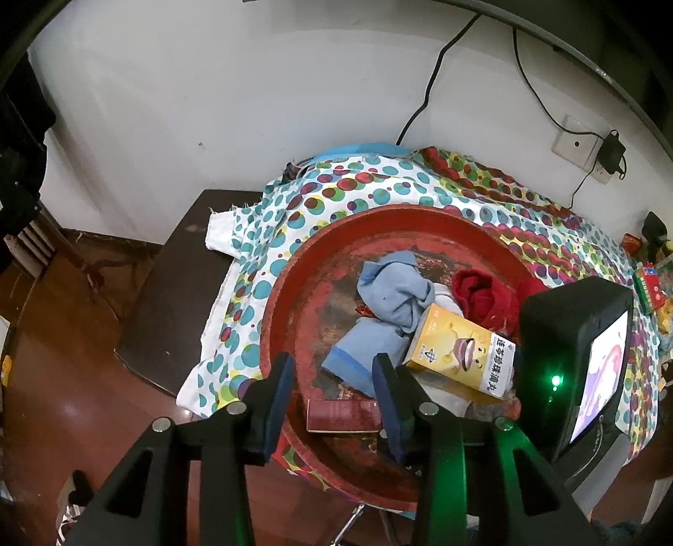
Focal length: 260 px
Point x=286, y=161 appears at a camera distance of 50.1 centimetres.
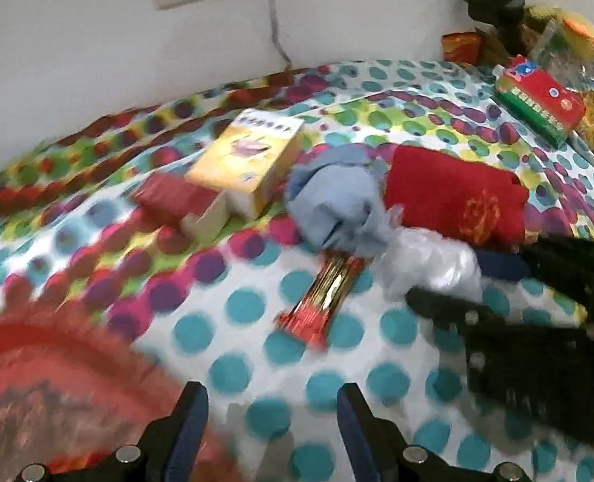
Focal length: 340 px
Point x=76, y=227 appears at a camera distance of 22.0 centimetres.
